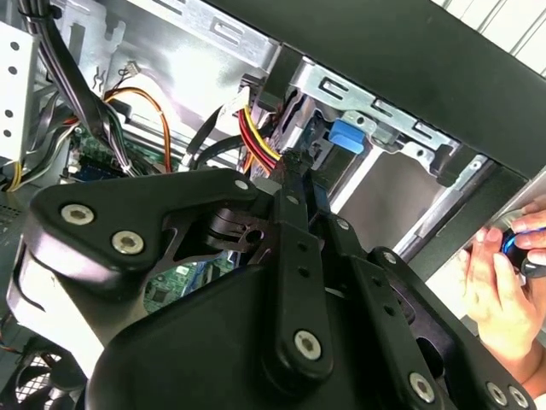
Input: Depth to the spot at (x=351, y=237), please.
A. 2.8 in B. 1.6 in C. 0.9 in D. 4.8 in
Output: D.
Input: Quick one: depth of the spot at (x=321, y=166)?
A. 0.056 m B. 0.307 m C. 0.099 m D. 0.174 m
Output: D.
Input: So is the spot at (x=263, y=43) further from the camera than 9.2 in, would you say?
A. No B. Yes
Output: A.
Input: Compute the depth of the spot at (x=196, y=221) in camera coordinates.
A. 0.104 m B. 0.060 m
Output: A.
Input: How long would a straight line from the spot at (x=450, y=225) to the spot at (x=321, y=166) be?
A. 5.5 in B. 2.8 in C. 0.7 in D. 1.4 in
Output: B.
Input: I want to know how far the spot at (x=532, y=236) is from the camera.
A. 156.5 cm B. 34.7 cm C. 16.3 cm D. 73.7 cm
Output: B.
